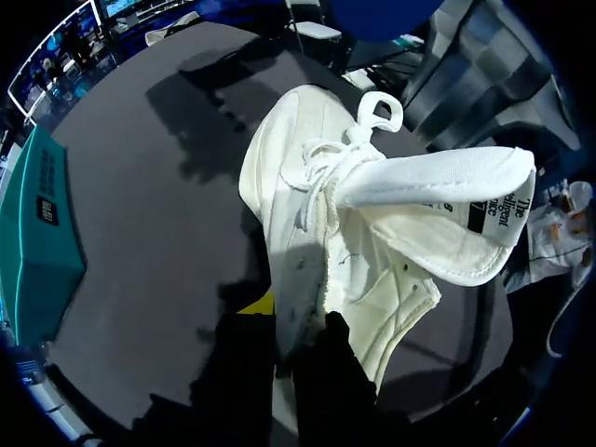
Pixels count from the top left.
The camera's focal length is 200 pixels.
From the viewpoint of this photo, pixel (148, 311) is 18.6 centimetres away.
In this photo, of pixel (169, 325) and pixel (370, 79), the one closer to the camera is pixel (169, 325).
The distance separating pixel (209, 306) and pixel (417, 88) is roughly 79.7 centimetres.
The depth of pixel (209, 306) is 20.2 centimetres.
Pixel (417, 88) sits 44.7 centimetres from the camera.
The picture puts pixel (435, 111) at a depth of 41.7 centimetres.
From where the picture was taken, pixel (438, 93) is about 37.4 centimetres away.
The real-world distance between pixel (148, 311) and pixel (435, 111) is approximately 81.6 centimetres.
